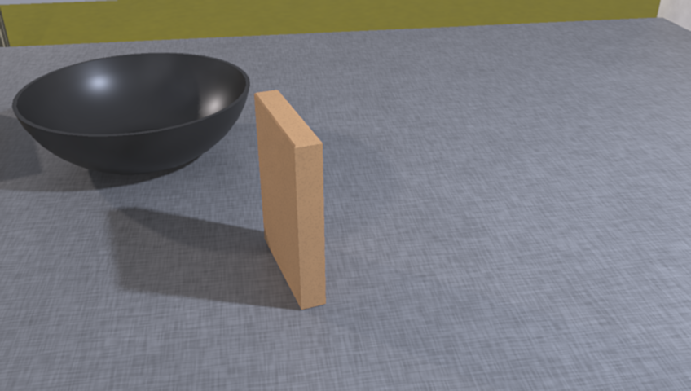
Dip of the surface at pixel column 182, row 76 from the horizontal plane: 63°
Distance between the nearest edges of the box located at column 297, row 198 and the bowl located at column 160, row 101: 7.9 cm
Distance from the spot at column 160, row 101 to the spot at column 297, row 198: 29.3 cm
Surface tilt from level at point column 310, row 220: 90°
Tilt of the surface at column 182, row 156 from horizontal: 48°
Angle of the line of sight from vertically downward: 60°
